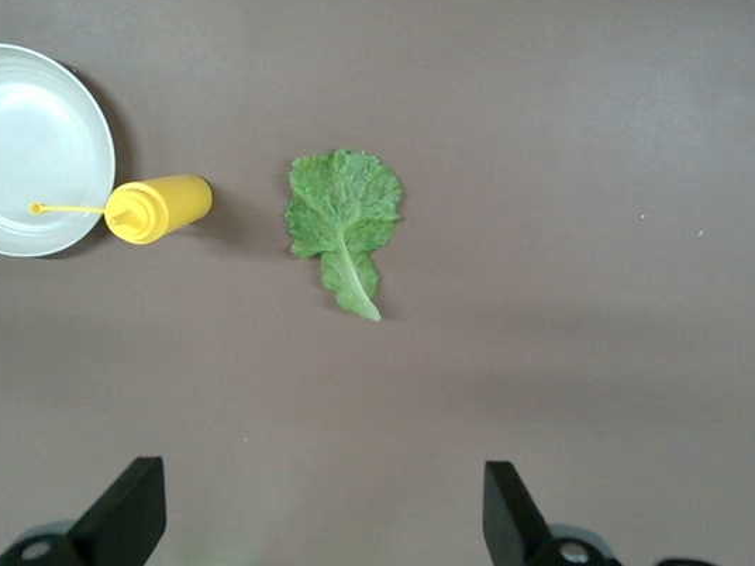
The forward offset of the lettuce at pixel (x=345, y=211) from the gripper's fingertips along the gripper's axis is 0.384 m.
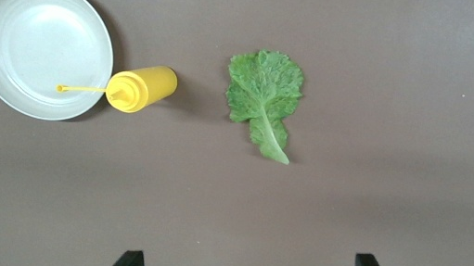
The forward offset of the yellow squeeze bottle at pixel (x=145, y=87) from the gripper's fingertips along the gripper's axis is 0.263 m.
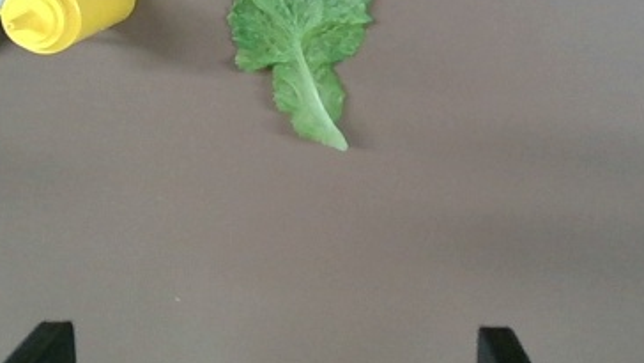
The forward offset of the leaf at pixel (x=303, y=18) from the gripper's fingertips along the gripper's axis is 0.384 m.
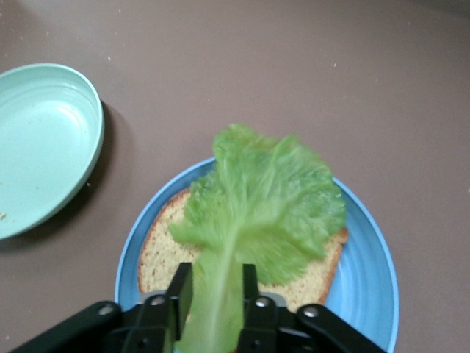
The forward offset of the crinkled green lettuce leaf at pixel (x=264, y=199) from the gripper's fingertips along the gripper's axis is 0.037 m.
